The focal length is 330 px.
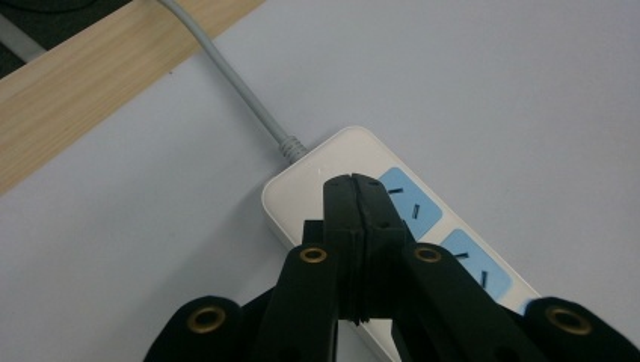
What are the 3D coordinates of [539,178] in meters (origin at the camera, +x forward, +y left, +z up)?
(0.204, -0.139, 0.001)

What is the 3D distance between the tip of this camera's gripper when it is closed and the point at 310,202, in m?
0.045

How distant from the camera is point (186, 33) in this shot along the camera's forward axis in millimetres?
255

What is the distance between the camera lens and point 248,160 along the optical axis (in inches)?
7.59

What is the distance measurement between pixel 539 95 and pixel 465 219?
12.0 cm

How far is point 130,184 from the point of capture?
0.594 feet

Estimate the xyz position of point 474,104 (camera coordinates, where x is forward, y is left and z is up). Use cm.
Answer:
(22.4, -10.8, 5.2)

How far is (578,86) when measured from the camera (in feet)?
0.786

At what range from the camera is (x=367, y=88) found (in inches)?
8.76

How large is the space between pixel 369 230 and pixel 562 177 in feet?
0.633

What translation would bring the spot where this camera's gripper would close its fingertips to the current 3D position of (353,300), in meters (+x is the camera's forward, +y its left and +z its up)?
(-0.033, 0.002, -0.023)

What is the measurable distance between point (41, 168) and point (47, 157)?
32 millimetres

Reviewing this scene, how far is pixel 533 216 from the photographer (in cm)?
19.3

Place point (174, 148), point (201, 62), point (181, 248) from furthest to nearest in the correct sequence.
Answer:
point (201, 62) → point (174, 148) → point (181, 248)

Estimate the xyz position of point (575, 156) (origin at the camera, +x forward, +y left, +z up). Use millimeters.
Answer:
(214, -170, 16)

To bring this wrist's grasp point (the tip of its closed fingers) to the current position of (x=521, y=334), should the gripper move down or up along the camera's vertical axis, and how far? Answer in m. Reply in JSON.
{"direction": "down", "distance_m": 0.017}

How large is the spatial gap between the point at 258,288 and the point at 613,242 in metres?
0.206

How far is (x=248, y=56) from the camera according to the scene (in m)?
0.225

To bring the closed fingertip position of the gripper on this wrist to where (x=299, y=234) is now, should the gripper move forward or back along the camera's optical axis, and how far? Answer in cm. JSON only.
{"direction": "forward", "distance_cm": 3.6}

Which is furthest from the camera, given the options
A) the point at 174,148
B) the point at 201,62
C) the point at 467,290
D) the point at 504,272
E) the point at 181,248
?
the point at 201,62

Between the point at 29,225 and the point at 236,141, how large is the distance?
0.114 metres

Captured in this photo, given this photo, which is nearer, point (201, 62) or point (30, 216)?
point (30, 216)

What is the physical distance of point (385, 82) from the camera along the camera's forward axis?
22.6 centimetres

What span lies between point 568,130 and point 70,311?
0.312m

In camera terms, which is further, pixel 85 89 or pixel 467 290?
pixel 85 89

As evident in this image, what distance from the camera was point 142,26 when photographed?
25.6 cm
